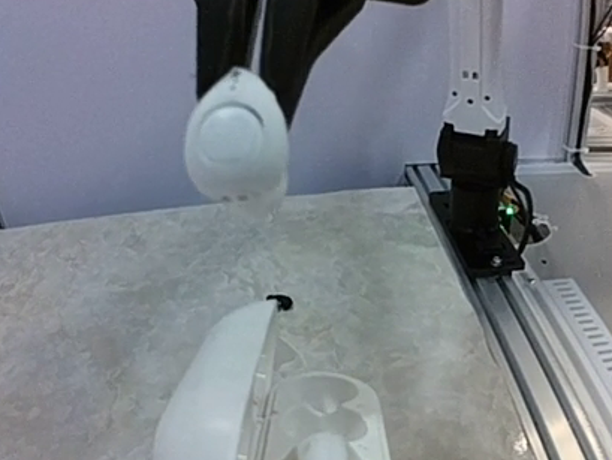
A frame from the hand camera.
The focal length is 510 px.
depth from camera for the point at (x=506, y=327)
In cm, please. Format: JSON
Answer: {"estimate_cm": 45.7}
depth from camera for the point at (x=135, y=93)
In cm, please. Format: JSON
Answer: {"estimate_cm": 72.8}
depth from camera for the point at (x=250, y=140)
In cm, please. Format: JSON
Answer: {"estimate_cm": 7.1}
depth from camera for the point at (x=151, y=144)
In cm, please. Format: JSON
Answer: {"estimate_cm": 76.8}
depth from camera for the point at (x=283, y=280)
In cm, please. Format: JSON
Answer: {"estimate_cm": 56.0}
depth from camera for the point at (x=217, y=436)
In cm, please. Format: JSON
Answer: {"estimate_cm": 6.6}
